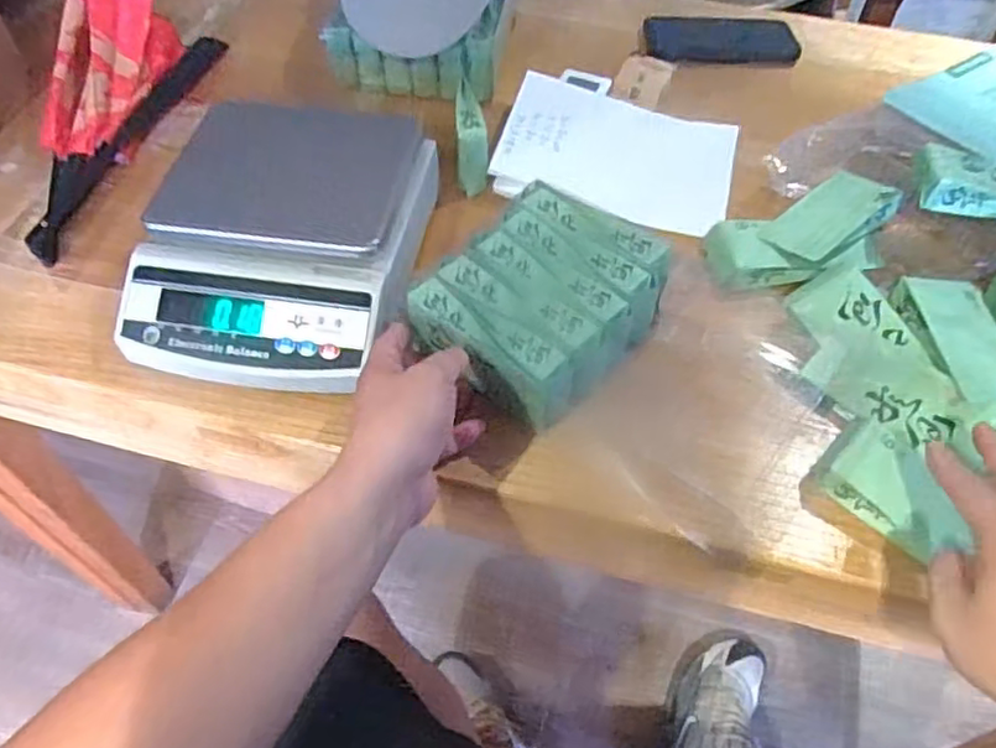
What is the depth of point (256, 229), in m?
0.535
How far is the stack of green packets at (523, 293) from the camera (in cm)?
56.1
